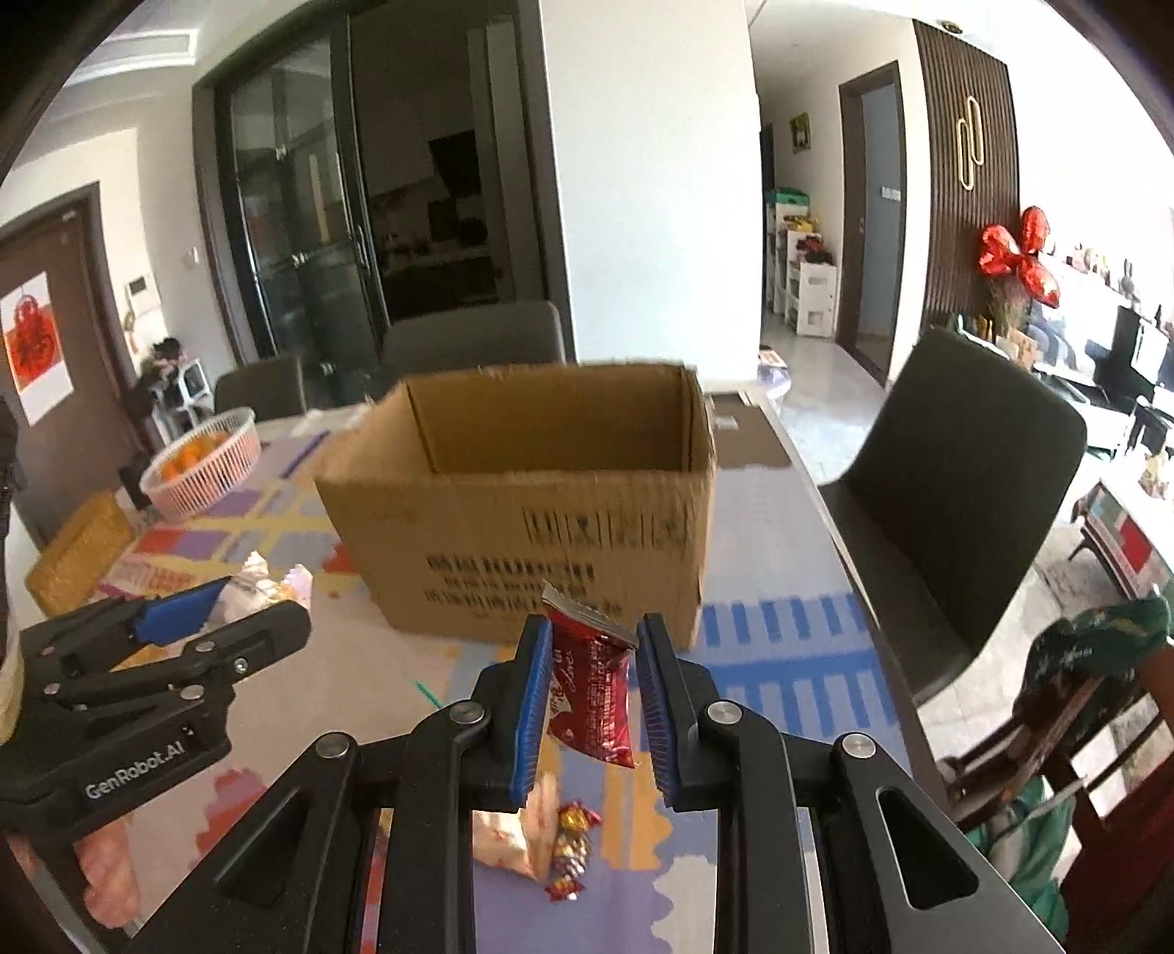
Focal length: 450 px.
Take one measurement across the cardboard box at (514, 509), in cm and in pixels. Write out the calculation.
True size: about 20.3 cm
Edge pixels: (511, 643), (518, 367)
Apparent size = sqrt((518 - 511)^2 + (643 - 367)^2) = 276 px
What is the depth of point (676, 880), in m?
0.17
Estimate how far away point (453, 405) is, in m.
0.35
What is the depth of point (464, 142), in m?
2.48
